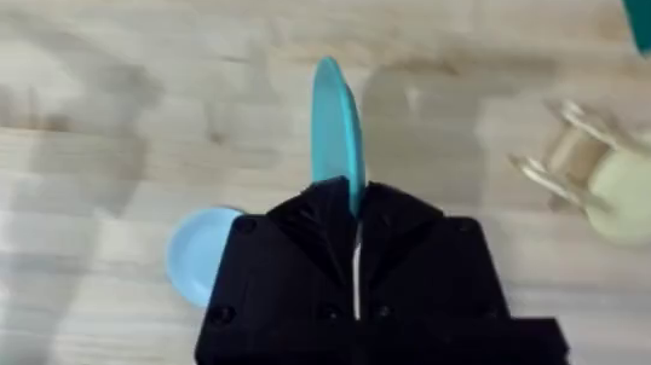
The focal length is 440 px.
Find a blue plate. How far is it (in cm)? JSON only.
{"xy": [199, 239], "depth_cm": 47.3}
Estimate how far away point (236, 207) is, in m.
0.473
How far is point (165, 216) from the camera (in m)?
0.477
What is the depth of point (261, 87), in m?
0.460
